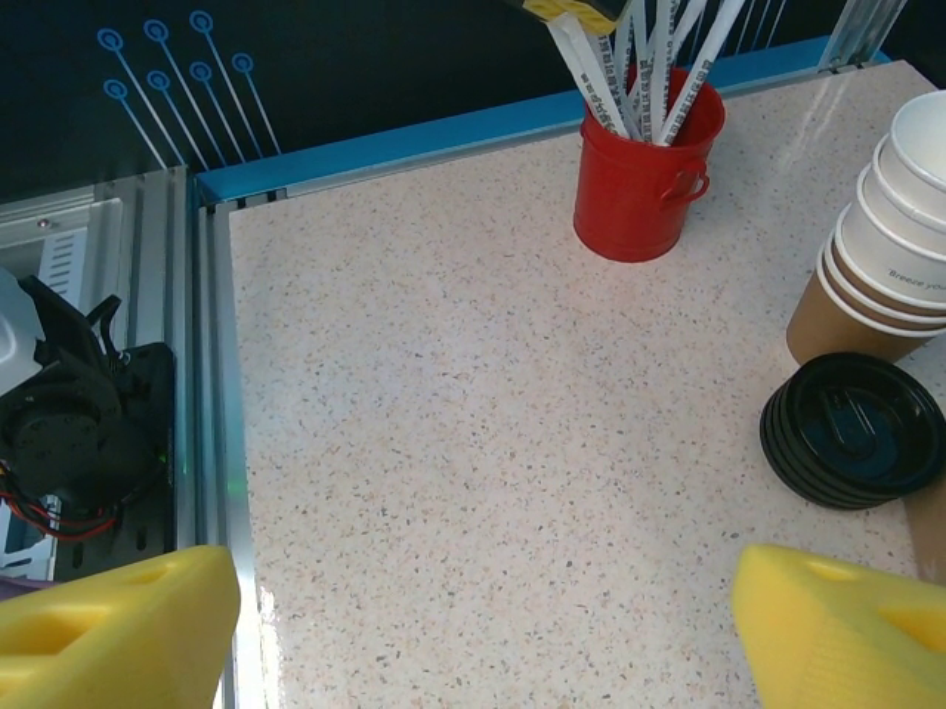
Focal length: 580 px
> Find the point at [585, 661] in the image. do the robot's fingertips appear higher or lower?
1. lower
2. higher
2
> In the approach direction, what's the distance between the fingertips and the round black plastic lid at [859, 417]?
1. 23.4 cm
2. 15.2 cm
1
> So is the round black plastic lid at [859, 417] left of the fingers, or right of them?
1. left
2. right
2
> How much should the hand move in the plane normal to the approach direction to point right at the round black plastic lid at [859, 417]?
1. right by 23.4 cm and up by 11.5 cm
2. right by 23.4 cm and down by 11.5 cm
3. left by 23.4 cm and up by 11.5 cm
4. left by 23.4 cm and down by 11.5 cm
2
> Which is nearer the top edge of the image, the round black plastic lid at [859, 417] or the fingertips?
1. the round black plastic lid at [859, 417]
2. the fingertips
1
